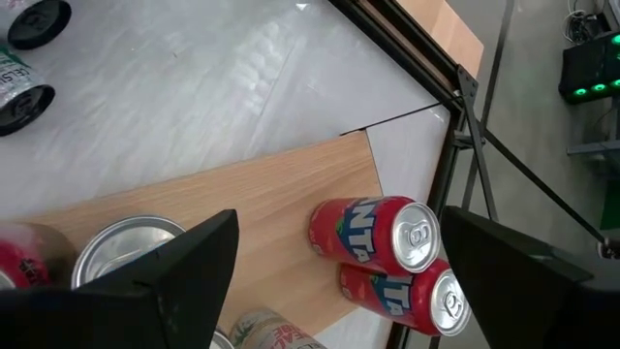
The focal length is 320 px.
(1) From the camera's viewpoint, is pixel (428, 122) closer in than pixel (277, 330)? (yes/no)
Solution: No.
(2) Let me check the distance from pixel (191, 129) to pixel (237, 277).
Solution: It comes to 157 mm.
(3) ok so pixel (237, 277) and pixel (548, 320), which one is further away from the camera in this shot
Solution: Pixel (237, 277) is farther.
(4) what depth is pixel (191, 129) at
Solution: 326 mm, roughly.
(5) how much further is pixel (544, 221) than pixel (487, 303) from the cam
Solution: It's 2307 mm farther away.
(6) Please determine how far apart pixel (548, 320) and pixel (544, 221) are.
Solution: Around 2932 mm.
